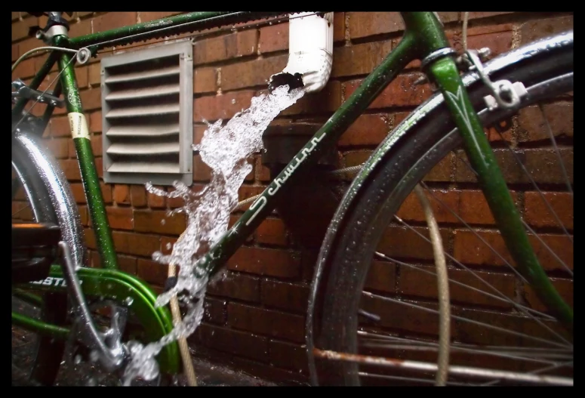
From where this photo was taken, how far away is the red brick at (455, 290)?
The red brick at (455, 290) sits about 0.885m away.

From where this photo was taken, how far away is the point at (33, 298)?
The point at (33, 298) sits about 0.889m away.

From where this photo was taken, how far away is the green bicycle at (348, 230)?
The green bicycle at (348, 230) sits about 0.666m away.

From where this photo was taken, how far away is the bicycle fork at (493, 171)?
The bicycle fork at (493, 171) sits about 0.621m away.

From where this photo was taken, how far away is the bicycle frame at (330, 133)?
The bicycle frame at (330, 133) sits about 0.723m away.

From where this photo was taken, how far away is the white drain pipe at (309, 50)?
The white drain pipe at (309, 50) sits about 0.906m away.

